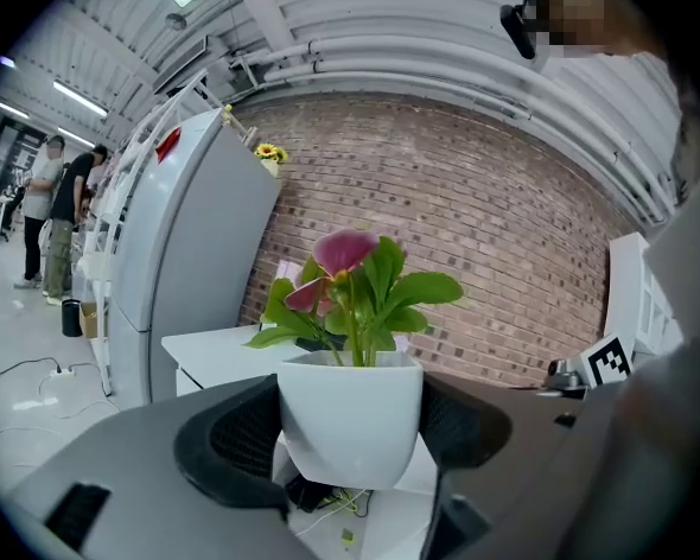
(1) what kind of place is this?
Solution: it's an indoor workspace with a brick wall and exposed pipes along the ceiling.
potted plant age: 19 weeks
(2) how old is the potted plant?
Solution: the potted plant is 19 weeks old.
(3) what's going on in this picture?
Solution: a gripper is holding a white pot with a pink flower and green leaves, with a brick wall, a fridge and a couple of people in the background.
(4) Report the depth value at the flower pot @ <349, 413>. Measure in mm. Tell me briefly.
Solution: Close to 69 millimetres.
